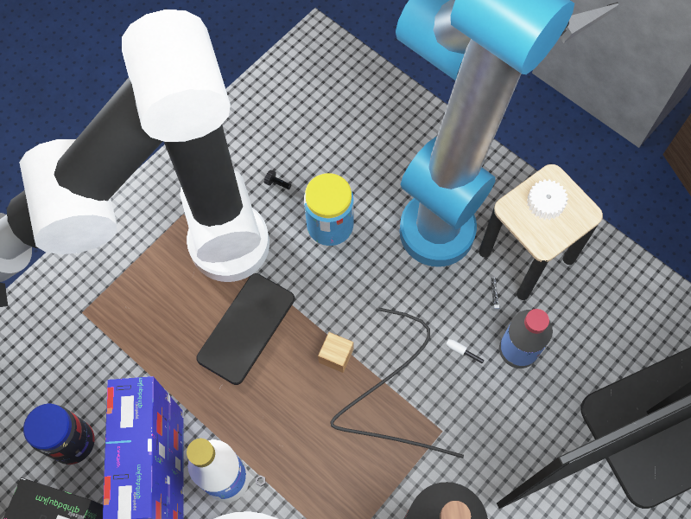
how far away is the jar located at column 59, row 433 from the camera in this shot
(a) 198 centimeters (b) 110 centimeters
b
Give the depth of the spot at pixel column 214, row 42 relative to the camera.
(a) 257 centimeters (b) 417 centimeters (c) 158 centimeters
a
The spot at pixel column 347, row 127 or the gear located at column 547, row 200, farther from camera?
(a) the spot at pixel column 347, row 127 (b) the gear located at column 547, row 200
a
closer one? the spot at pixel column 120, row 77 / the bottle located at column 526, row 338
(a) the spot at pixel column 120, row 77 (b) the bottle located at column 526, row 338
b
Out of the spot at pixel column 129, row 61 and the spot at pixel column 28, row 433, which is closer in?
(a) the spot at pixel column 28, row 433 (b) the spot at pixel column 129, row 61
b
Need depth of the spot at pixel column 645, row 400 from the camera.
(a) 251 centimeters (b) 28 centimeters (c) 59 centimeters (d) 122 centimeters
d
